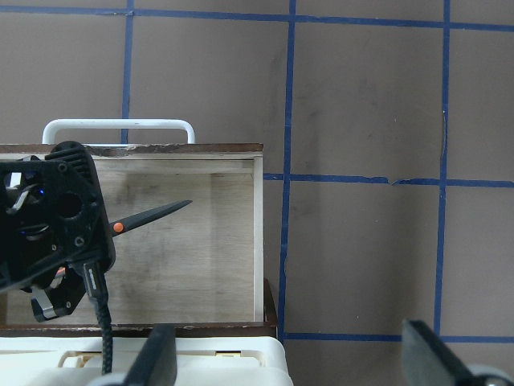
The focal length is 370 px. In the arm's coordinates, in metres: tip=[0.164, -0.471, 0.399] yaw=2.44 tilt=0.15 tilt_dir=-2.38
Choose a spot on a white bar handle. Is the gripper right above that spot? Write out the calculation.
White bar handle: at (56, 125)
Spot straight below the gripper: (264, 245)
Offset right in the picture ≈ -0.233 m
Offset up in the picture ≈ 0.152 m
Picture right, in the arm's axes = (cos(yaw), sin(yaw)) = (cos(2.44), sin(2.44)) = (-0.764, 0.645)
Picture up, in the arm's axes = (-sin(yaw), cos(yaw)) = (-0.645, -0.764)
Move = offset right × picture right + offset up × picture up = -0.233 × (-0.764, 0.645) + 0.152 × (-0.645, -0.764) = (0.080, -0.266) m
New position = tip + move = (0.164, -0.471) + (0.080, -0.266) = (0.244, -0.737) m
Distance to move = √(0.080² + (-0.266)²) = 0.278 m
Lined up (within 0.02 m)? 0.278 ≥ 0.02, so no
